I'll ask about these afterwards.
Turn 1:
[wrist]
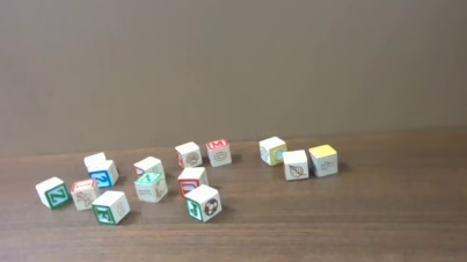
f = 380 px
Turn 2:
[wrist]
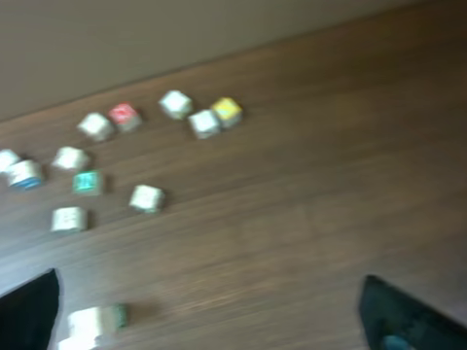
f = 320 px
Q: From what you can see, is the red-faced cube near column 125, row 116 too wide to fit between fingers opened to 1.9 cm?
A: yes
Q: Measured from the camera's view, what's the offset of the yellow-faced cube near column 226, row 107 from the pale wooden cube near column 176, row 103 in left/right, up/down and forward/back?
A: 7.8 cm right; 0.8 cm down; 0.9 cm back
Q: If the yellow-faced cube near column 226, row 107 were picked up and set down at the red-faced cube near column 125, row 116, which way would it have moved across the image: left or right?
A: left
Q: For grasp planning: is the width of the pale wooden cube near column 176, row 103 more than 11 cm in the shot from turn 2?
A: no
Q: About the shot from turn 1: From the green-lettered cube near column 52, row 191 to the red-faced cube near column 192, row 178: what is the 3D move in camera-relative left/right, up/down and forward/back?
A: 19.9 cm right; 2.2 cm up; 3.2 cm back
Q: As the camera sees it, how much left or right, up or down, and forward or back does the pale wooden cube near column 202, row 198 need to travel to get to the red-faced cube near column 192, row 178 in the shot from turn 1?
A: 1.9 cm left; 2.1 cm up; 4.7 cm forward
